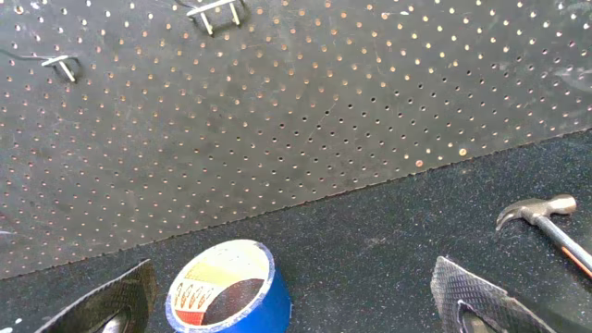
- the tape @ (227, 296) from gripper fingertips: 220 millimeters
